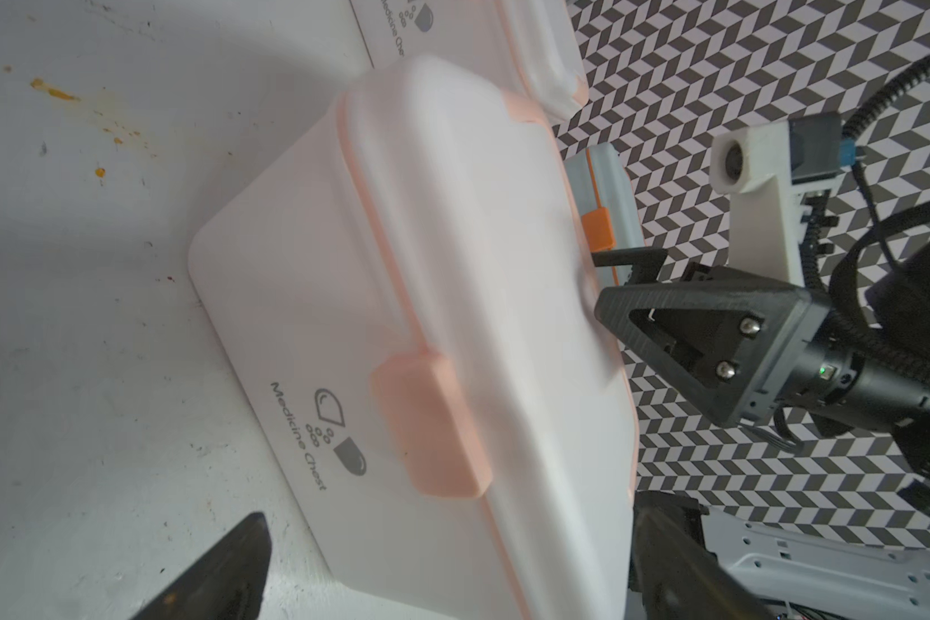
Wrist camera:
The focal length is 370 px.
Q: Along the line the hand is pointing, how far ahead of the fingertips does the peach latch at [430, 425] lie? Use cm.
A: 3.2 centimetres or so.
